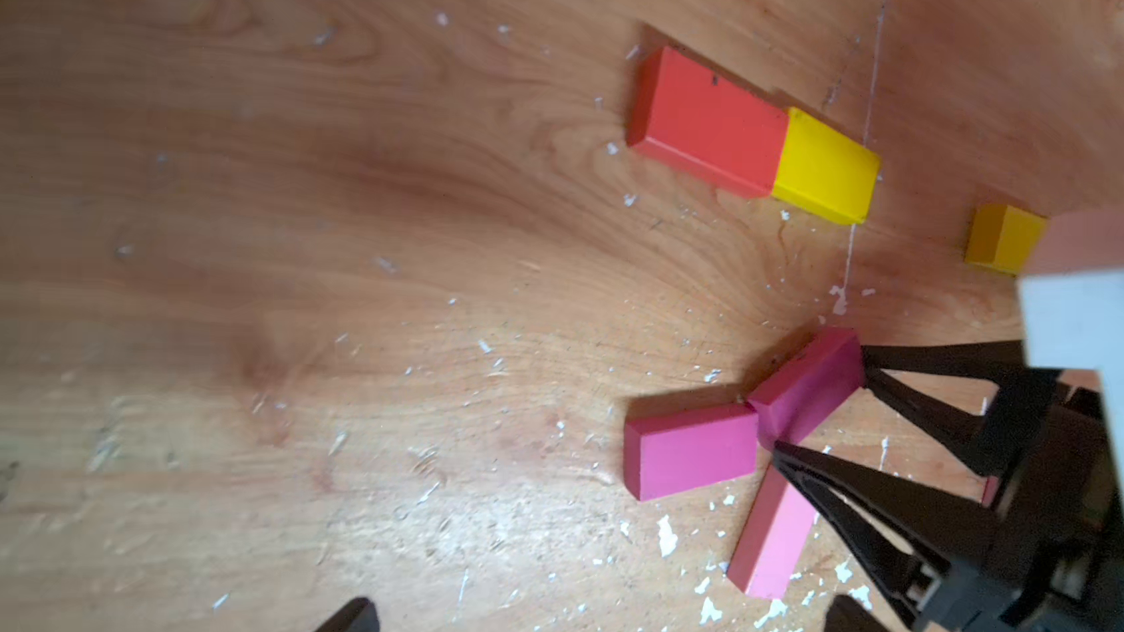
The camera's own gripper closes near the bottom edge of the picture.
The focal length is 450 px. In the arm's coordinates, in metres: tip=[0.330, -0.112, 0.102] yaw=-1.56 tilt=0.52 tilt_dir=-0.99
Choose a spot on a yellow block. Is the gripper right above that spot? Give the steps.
Yellow block: pixel (824, 168)
Going straight down, the gripper lands at: (504, 468)
Error right in the picture ≈ 0.134 m
Error up in the picture ≈ 0.107 m
Picture right, in the arm's axes = (cos(yaw), sin(yaw)) = (cos(-1.56), sin(-1.56)) = (0.011, -1.000)
Picture up, in the arm's axes = (-sin(yaw), cos(yaw)) = (1.000, 0.011)
Move = error right * picture right + error up * picture up = 0.134 * (0.011, -1.000) + 0.107 * (1.000, 0.011) = (0.108, -0.133) m
Target = tip + move = (0.330, -0.112) + (0.108, -0.133) = (0.438, -0.245) m
Length of the move = sqrt(0.108^2 + (-0.133)^2) = 0.171 m
Lined up (within 0.02 m)? 0.171 >= 0.02, so no
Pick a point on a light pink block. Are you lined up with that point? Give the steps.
Light pink block: pixel (771, 534)
Going straight down, the gripper lands at: (504, 468)
Error right in the picture ≈ 0.124 m
Error up in the picture ≈ -0.050 m
Picture right, in the arm's axes = (cos(yaw), sin(yaw)) = (cos(-1.56), sin(-1.56)) = (0.011, -1.000)
Picture up, in the arm's axes = (-sin(yaw), cos(yaw)) = (1.000, 0.011)
Move = error right * picture right + error up * picture up = 0.124 * (0.011, -1.000) + (-0.050) * (1.000, 0.011) = (-0.049, -0.125) m
Target = tip + move = (0.330, -0.112) + (-0.049, -0.125) = (0.281, -0.237) m
Length of the move = sqrt((-0.049)^2 + (-0.125)^2) = 0.134 m
Lined up (within 0.02 m)? 0.134 >= 0.02, so no
